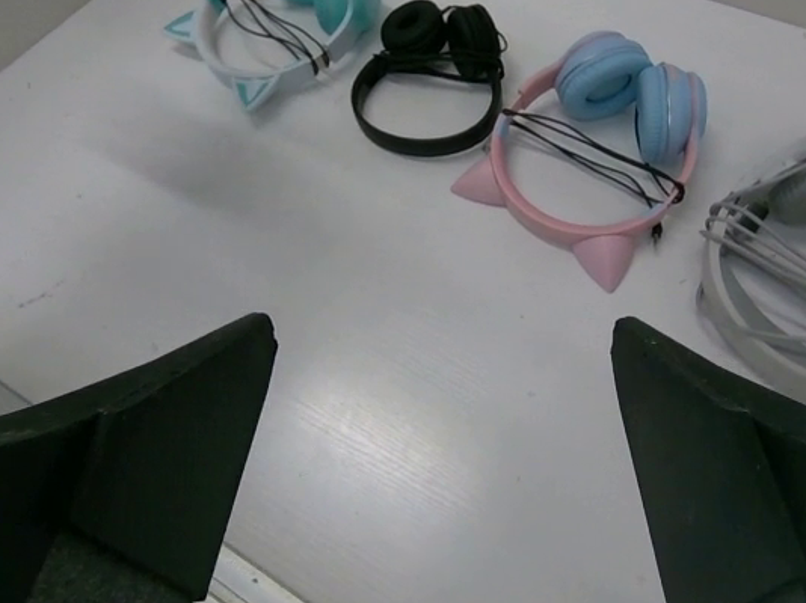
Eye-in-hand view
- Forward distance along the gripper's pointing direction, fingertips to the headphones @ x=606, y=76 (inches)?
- 14.7 inches
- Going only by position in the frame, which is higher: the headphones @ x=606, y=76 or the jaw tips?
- the headphones @ x=606, y=76
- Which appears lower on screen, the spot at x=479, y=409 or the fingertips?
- the spot at x=479, y=409
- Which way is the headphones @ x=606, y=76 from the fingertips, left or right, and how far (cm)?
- 12.8 centimeters right
